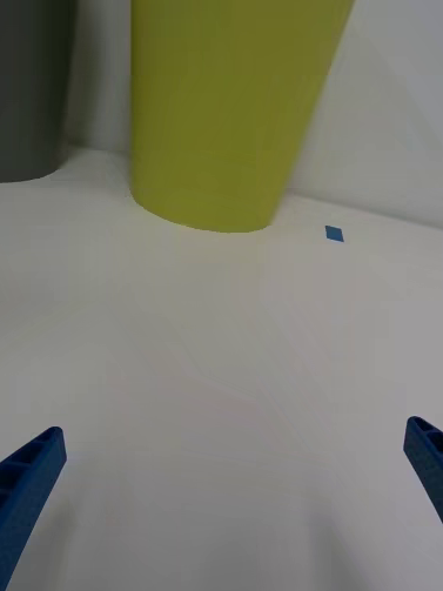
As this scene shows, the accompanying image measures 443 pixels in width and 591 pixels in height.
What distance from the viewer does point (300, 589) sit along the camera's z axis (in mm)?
176

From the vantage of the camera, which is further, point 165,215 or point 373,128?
point 373,128

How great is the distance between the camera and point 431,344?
0.350 m

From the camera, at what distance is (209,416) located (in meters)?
0.244

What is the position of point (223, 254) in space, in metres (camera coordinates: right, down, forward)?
(0.002, -0.036, 0.409)

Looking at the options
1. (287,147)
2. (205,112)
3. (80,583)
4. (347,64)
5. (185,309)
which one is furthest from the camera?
(347,64)

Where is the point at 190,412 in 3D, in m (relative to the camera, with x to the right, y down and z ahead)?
(-0.016, 0.062, 0.244)

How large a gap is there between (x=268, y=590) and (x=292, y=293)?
0.773 ft

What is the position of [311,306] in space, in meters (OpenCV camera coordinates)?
(0.072, 0.008, 0.363)

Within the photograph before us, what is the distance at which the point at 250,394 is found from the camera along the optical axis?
0.870 ft

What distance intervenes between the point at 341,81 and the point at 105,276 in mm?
372

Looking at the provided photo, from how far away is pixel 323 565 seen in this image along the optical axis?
0.610ft

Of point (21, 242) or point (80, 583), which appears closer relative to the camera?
point (80, 583)

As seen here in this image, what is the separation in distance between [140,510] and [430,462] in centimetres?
12.1

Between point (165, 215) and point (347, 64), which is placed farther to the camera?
point (347, 64)

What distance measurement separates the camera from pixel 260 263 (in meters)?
0.407

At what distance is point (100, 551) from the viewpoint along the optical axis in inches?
6.88

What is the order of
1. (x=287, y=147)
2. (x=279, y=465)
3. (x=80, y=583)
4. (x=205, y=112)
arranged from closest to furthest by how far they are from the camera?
(x=80, y=583), (x=279, y=465), (x=205, y=112), (x=287, y=147)

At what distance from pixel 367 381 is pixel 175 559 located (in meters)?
0.170

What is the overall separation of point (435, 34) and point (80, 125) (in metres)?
0.421

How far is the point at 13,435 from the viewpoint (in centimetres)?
21.1

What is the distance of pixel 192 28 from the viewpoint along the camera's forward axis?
0.348 meters

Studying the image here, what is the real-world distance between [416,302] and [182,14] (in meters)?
0.303
